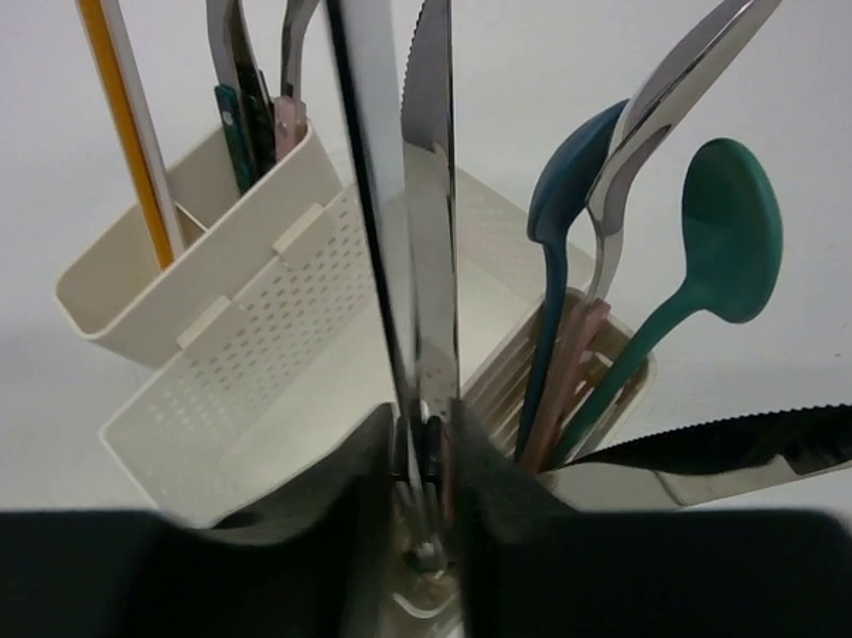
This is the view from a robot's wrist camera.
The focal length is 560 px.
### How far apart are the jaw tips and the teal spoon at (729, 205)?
It's 0.090 m.

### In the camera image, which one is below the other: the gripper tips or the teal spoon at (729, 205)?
In the camera image, the gripper tips are below the teal spoon at (729, 205).

